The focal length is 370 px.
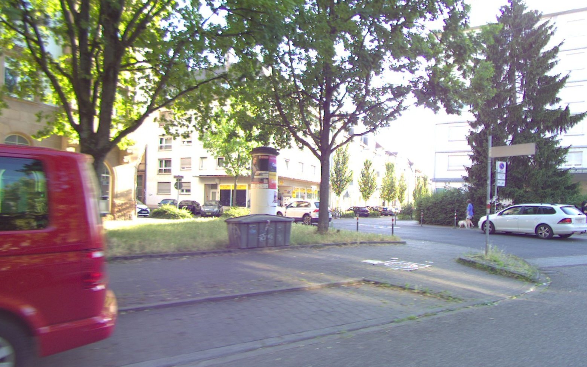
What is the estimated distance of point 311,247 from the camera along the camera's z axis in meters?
10.2

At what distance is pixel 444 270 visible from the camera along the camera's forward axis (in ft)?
25.5

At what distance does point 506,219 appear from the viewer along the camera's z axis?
16.9 metres

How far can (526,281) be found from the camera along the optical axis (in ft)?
23.7

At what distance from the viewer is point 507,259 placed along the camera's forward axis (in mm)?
8655

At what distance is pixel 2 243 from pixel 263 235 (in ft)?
24.0

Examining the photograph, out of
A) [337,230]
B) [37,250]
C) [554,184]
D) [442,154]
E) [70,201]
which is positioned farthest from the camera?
[442,154]

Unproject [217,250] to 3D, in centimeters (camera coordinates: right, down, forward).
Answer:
(-191, 160, 916)

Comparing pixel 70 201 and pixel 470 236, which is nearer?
pixel 70 201

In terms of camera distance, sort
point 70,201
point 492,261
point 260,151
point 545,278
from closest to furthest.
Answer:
point 70,201
point 545,278
point 492,261
point 260,151

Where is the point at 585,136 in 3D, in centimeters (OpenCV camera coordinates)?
(2654, -412, 3320)

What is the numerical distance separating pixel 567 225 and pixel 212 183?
3459cm

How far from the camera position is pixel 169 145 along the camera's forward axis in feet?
145

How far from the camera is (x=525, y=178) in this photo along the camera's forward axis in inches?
855

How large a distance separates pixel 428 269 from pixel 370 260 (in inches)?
54.0

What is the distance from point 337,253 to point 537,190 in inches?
680

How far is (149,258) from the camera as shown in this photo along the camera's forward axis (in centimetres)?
822

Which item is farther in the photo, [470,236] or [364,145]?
[364,145]

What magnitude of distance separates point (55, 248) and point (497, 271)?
26.9 feet

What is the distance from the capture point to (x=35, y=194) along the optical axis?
2.92 m

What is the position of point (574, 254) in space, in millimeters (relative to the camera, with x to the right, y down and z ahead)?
(8406, 2031, 10793)

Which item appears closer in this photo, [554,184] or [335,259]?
[335,259]

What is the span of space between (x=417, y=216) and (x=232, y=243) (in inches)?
817
